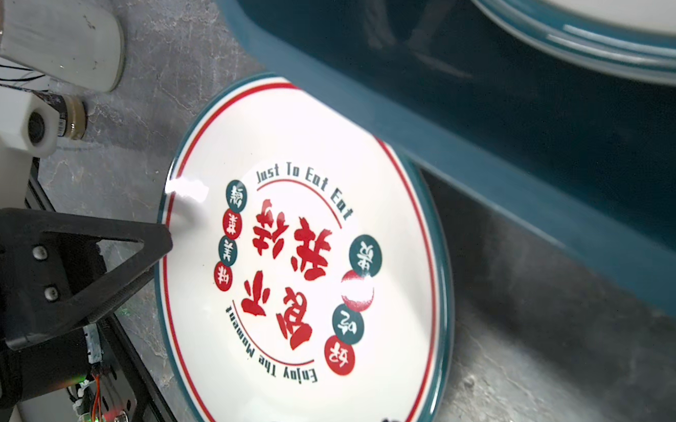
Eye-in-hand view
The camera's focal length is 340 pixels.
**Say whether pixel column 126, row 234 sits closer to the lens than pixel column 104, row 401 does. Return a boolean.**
True

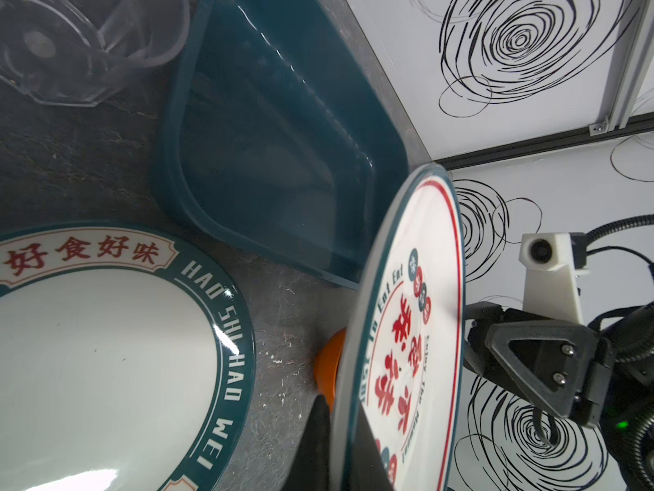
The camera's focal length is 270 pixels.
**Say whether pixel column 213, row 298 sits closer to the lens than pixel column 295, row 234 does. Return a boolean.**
True

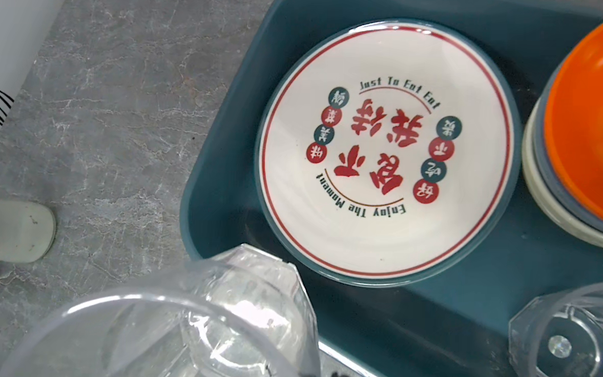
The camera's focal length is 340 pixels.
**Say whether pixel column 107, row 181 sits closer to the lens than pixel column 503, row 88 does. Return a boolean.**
False

